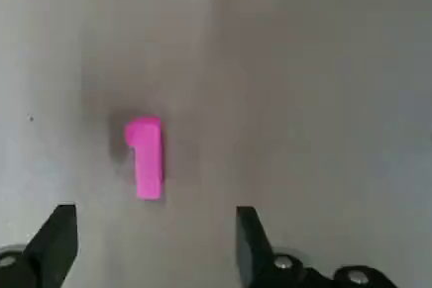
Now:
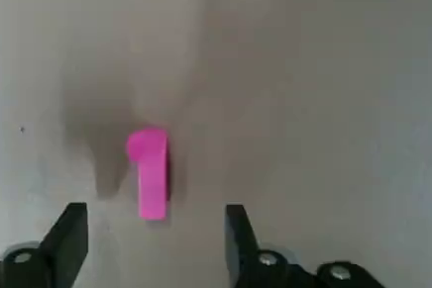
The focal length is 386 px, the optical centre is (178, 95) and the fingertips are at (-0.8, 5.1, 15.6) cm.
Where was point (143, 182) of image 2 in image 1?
[139, 166]
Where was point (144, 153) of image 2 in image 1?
[140, 140]
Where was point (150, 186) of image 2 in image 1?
[147, 169]
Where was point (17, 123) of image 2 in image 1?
[26, 113]
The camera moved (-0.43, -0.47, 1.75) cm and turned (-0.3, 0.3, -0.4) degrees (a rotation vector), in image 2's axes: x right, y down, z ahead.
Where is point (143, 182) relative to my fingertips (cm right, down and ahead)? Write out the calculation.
In image 1: (139, 166)
Lens distortion: small
Corrected for the turn = (139, 166) rotated by (0.3, -0.3, 0.4) degrees = (137, 164)
Shift in y = 164 − 182 = -18 px
Pixels from centre = 164 − 95 = 69 px
Depth = (focal length × move down − pixels from centre × move ahead) ÷ shift = (386 × (-0.47) − 69 × 1.75) ÷ (-18) = (-181.42 − 120.75) ÷ (-18) = -302.17 ÷ (-18) = 16.8 cm
Right of the camera = (x − centre x) × depth ÷ focal length = (143 − 178) × 16.8 ÷ 386 = -1.5 cm
Down from the camera = (y − centre y) × depth ÷ focal length = (182 − 95) × 16.8 ÷ 386 = 3.8 cm
From the fingertips = (right, down, depth) − fingertips = (-1.5, 3.8, 16.8) − (-0.8, 5.1, 15.6) = (-0.7, -1.3, 1.2) cm
If I closed now, would that point be between the fingertips? maybe
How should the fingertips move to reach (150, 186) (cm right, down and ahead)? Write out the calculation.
In image 1: (147, 169)
Lens distortion: small
Corrected for the turn = (147, 169) rotated by (0.3, -0.3, 0.4) degrees = (144, 167)
Shift in y = 167 − 186 = -19 px
Pixels from centre = 167 − 95 = 72 px
Depth = (focal length × move down − pixels from centre × move ahead) ÷ shift = (386 × (-0.47) − 72 × 1.75) ÷ (-19) = (-181.42 − 126) ÷ (-19) = -307.42 ÷ (-19) = 16.2 cm
Right of the camera = (x − centre x) × depth ÷ focal length = (150 − 178) × 16.2 ÷ 386 = -1.2 cm
Down from the camera = (y − centre y) × depth ÷ focal length = (186 − 95) × 16.2 ÷ 386 = 3.8 cm
From the fingertips = (right, down, depth) − fingertips = (-1.2, 3.8, 16.2) − (-0.8, 5.1, 15.6) = (-0.4, -1.3, 0.6) cm
If I closed now, would that point be between the fingertips? maybe
